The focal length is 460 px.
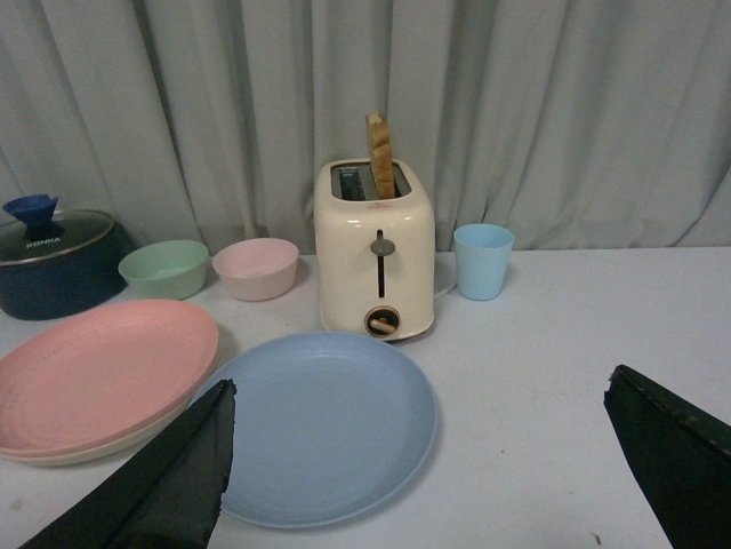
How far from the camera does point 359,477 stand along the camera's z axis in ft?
1.21

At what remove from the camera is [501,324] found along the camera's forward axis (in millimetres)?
554

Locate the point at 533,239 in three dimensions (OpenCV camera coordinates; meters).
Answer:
(0.260, -0.063, 0.702)

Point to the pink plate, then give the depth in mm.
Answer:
[97, 371], 489 mm

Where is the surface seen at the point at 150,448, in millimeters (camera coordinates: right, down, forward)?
(-36, 28, 76)

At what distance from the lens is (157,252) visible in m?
0.67

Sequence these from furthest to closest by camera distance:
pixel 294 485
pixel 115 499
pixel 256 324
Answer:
pixel 256 324 > pixel 294 485 > pixel 115 499

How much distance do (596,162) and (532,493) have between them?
464 mm

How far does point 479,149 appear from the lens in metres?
0.60

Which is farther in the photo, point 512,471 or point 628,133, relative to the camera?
point 628,133

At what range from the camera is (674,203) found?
664 mm

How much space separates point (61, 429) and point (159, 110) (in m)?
0.40

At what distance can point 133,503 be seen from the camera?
6.5 cm

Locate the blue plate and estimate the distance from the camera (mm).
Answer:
(326,423), 418 mm

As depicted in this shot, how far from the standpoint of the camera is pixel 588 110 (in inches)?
23.04

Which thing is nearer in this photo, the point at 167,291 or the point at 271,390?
the point at 271,390

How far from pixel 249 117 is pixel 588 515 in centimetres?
56.3

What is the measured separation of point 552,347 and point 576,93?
12.73 inches

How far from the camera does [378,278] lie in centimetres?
46.7
